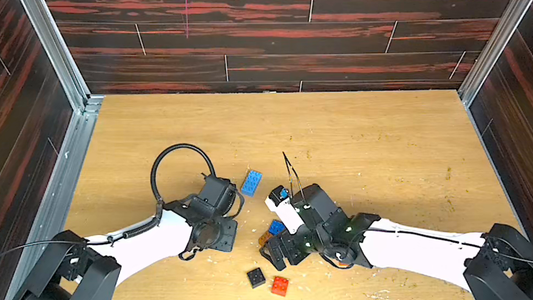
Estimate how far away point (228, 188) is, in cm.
74.8
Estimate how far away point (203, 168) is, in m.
0.851
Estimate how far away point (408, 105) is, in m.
1.213
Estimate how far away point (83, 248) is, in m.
0.492
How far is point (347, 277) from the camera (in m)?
0.892
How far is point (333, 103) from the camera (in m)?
1.214
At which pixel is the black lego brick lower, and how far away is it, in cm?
(255, 276), 87.1 cm
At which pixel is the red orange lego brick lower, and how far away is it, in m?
(279, 286), 0.857 m
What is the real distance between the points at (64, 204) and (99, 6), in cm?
50.5
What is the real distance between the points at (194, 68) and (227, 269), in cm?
58.2
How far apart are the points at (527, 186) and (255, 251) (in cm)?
68.6
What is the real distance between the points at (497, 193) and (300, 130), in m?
0.530
